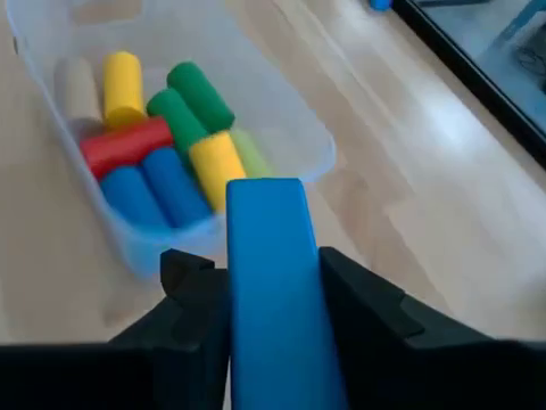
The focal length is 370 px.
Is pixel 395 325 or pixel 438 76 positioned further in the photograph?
pixel 438 76

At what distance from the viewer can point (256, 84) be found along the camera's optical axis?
35.9 cm

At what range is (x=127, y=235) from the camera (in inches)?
8.93

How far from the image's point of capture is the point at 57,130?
269 millimetres

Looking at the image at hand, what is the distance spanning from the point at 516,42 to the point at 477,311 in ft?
9.07

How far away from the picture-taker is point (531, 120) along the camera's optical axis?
0.45 m

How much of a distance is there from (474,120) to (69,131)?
1.340 feet

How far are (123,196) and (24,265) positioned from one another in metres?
0.07

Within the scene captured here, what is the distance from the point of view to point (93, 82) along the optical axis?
27.1 centimetres

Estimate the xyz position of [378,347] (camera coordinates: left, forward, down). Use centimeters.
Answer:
(-1.9, 6.8, 2.6)

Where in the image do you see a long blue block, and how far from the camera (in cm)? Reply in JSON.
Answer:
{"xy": [270, 273], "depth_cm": 9.2}

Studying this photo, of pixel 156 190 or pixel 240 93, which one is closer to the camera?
pixel 156 190

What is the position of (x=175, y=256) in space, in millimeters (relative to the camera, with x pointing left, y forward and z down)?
(27, 102, 14)

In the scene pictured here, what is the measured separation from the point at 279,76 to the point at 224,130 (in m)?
0.12

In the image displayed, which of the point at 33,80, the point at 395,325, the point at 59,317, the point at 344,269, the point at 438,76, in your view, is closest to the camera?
the point at 395,325

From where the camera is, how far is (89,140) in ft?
0.78

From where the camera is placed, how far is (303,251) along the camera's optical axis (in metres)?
0.10

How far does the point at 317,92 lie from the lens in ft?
1.24
